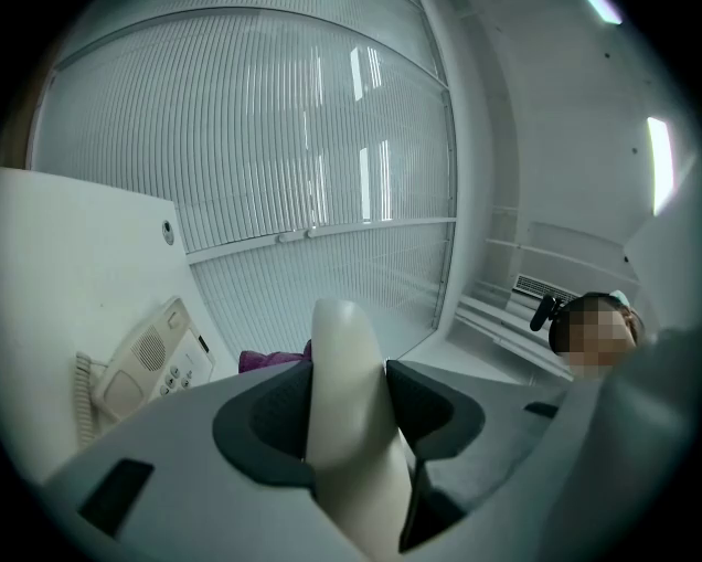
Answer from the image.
Report the depth value at the point at (422, 198). I need it in cm. Answer: 92.3 cm
How far back from the lens is the point at (327, 362) (cm)? Answer: 9.2 cm
Tell me the distance between the camera and the point at (438, 210). I need it in cm. Answer: 105.5 cm
Give me the range from the camera to the point at (382, 311). I need it in cm. Answer: 102.0 cm
Distance of the point at (368, 141) from camera < 33 cm? Answer: no
How far away from the viewer does the point at (444, 315) sit (cm)? Answer: 152.7 cm
How far away from the viewer does the point at (252, 210) sit (cm)? Answer: 49.1 cm
